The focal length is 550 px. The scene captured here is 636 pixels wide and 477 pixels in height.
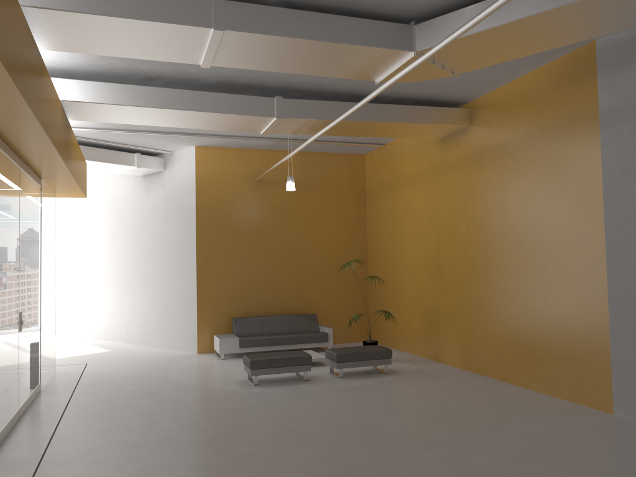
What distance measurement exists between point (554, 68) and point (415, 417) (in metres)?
4.91

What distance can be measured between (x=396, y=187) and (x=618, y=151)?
219 inches

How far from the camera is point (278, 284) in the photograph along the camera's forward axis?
40.9 feet

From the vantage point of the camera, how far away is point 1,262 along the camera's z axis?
6028mm

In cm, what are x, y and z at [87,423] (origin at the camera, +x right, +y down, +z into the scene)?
(-275, 222, 659)

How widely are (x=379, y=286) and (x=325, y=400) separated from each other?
5369 millimetres

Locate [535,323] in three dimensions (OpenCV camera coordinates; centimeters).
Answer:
(305, 119, 772)

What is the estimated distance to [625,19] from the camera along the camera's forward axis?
525 centimetres

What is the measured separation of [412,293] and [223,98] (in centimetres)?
555

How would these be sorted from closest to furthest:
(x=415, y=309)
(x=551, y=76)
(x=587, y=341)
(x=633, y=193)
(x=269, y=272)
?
(x=633, y=193) → (x=587, y=341) → (x=551, y=76) → (x=415, y=309) → (x=269, y=272)

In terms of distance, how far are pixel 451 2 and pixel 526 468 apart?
4.55 m

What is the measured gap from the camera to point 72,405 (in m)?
7.52

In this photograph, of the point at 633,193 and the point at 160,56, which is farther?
the point at 633,193

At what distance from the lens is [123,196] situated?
13981mm

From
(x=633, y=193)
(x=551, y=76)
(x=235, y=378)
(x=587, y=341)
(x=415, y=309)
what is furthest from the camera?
(x=415, y=309)

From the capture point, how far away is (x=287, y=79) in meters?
7.90

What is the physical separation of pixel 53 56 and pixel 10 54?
309cm

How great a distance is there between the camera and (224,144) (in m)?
11.9

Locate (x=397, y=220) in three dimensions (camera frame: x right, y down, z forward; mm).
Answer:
(1687, -390, 11732)

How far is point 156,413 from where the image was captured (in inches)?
275

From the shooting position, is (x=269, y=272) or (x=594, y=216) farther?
(x=269, y=272)

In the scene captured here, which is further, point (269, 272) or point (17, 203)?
point (269, 272)

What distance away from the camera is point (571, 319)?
7.10 m
